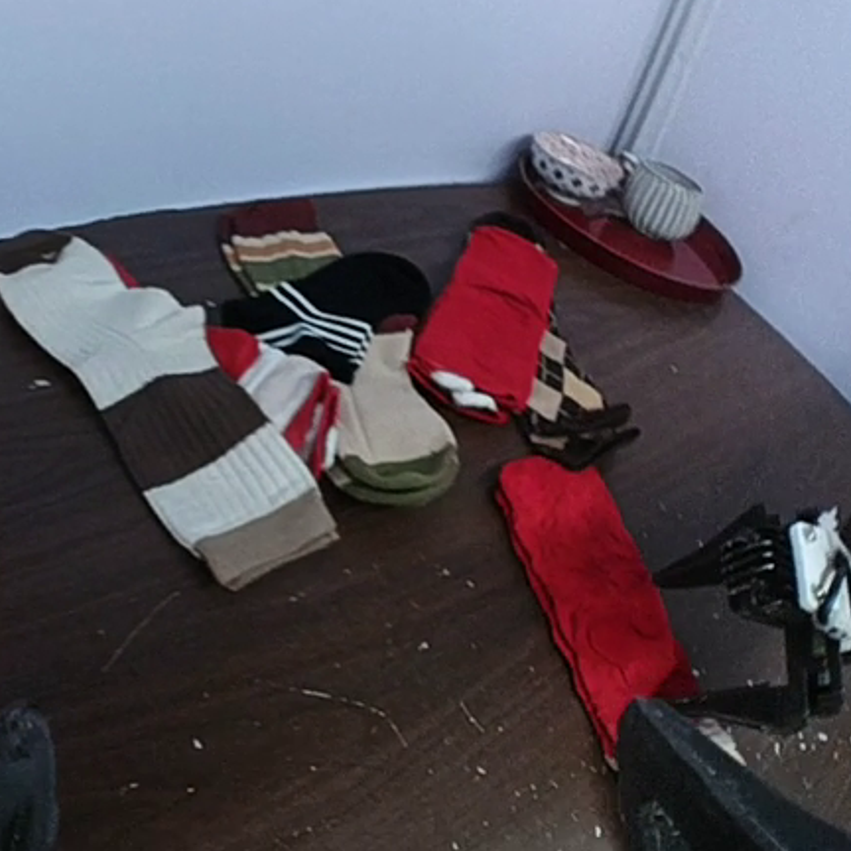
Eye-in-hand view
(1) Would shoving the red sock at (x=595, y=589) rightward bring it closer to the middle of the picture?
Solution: no
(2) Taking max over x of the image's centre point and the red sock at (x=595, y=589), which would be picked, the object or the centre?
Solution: the object
